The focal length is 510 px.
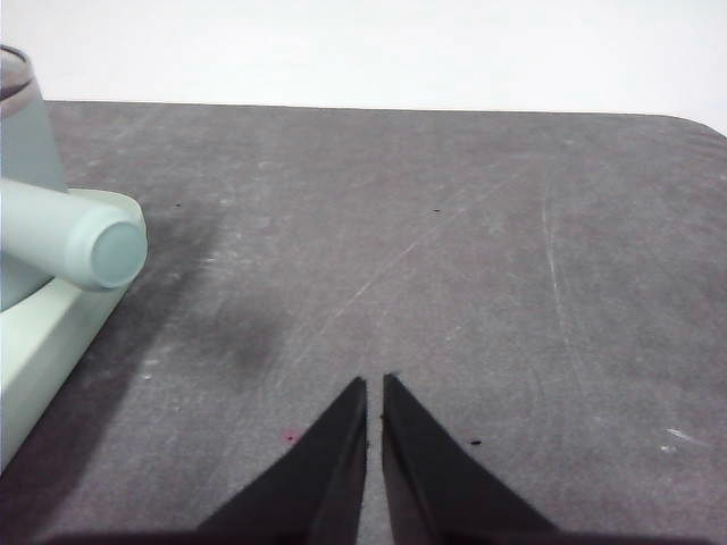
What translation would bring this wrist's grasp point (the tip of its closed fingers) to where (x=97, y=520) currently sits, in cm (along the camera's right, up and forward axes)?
(-11.5, -7.4, 8.9)

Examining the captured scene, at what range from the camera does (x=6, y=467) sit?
0.207 meters

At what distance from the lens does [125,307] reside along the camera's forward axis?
12.86 inches

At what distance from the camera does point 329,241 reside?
40.2cm

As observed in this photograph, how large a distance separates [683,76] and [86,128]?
730 millimetres

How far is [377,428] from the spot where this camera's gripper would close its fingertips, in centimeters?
14.2

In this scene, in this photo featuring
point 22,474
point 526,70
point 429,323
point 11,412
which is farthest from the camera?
point 526,70

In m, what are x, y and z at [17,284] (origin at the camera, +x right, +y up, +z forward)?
(-0.164, -0.006, 0.238)

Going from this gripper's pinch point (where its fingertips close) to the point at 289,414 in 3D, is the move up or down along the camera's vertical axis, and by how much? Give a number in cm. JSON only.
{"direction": "down", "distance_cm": 4.4}

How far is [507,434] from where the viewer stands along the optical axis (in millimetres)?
256

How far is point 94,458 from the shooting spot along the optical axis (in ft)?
0.776

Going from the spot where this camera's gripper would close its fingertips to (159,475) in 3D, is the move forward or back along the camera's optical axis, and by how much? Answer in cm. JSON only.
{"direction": "forward", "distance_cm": 10.7}

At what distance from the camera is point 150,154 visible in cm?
53.3

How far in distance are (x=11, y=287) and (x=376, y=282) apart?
209mm

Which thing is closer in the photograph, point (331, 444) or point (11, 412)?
point (331, 444)

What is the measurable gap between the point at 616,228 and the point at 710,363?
15.9cm

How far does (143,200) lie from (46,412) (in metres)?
0.238

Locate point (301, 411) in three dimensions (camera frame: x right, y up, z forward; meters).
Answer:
(-0.036, -0.072, 0.263)

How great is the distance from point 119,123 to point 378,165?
324 millimetres

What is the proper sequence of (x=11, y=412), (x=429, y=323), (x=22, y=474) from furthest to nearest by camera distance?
(x=429, y=323), (x=22, y=474), (x=11, y=412)

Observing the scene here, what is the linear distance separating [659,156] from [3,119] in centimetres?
59.8

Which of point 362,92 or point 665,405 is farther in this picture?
point 362,92

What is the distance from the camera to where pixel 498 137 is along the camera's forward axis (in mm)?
608

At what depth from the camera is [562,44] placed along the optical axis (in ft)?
2.097

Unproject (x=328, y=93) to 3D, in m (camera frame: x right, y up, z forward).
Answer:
(-0.058, 0.234, 0.677)

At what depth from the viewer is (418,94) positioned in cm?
67.5

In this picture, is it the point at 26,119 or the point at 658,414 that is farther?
the point at 658,414
